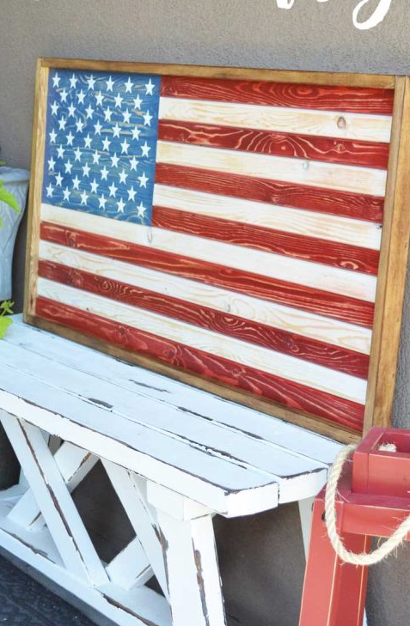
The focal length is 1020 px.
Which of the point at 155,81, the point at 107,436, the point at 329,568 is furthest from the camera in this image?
the point at 155,81

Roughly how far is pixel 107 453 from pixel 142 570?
51cm

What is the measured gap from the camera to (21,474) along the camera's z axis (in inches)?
124

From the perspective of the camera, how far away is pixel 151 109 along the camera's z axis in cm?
249

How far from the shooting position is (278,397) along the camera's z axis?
7.24ft

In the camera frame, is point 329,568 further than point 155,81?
No

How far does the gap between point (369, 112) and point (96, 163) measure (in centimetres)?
95

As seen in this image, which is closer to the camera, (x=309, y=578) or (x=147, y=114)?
(x=309, y=578)

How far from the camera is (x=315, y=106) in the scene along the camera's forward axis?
6.82ft

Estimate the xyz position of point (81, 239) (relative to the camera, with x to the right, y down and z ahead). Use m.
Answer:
(-0.34, -0.20, 2.77)

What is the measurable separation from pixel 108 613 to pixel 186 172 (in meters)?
1.05

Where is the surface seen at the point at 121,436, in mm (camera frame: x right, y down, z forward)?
(-167, 247, 2037)

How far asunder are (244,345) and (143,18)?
92 cm

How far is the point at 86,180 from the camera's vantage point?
8.98ft

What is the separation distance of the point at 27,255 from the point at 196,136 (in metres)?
0.80

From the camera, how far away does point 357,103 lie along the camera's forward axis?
198cm

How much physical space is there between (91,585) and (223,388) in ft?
1.93

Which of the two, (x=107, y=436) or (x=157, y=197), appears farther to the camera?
(x=157, y=197)

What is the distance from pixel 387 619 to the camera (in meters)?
2.14

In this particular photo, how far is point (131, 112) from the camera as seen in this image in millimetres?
2563

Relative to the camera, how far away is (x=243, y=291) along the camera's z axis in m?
2.29

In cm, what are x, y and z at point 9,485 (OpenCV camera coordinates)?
(-61, 54, 316)

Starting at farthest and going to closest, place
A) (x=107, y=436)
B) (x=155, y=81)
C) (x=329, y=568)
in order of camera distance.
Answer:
1. (x=155, y=81)
2. (x=107, y=436)
3. (x=329, y=568)
